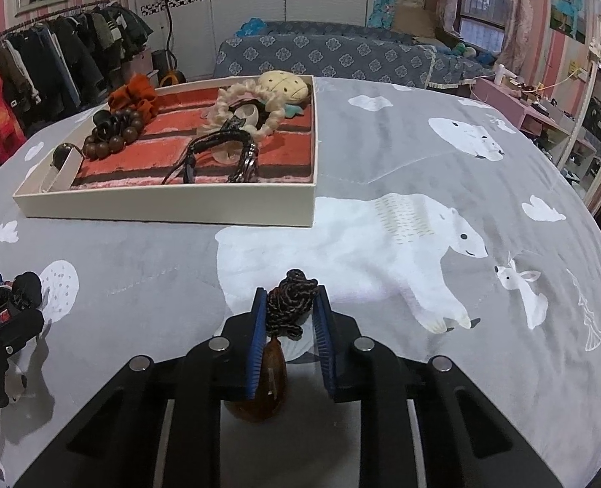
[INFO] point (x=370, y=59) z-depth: 119.5 cm.
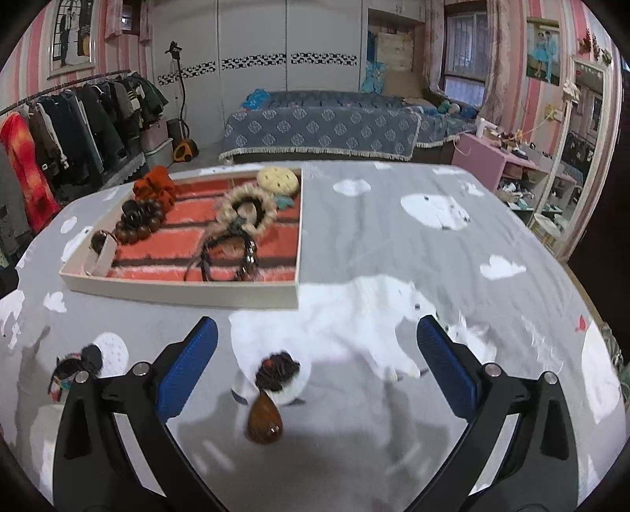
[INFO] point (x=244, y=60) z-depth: 244.8 cm.
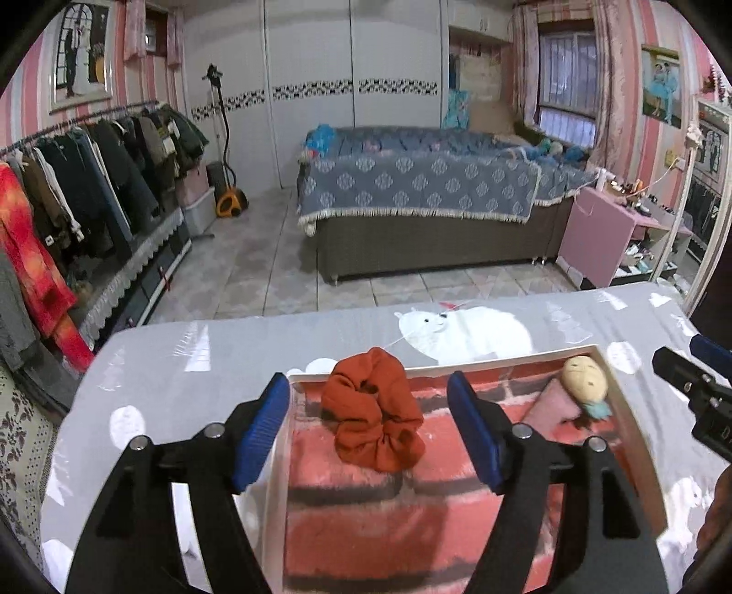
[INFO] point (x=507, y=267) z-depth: 175.8 cm.
